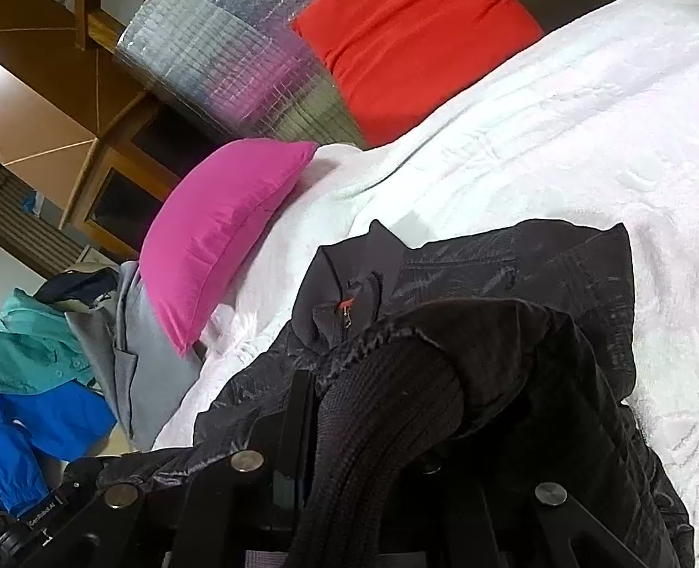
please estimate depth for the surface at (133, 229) 109.3 cm
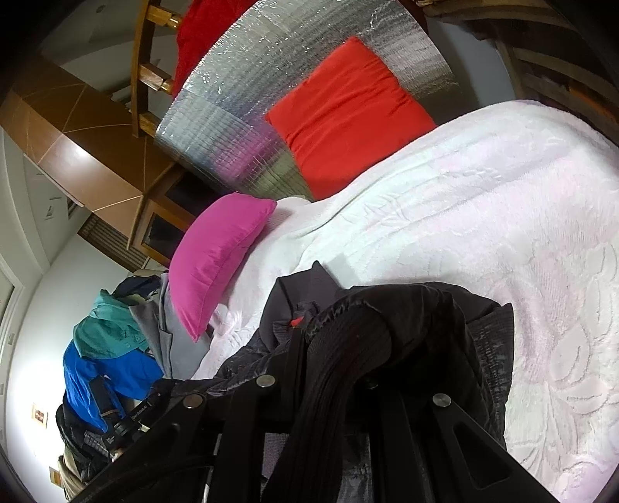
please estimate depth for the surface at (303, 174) 64.1 cm
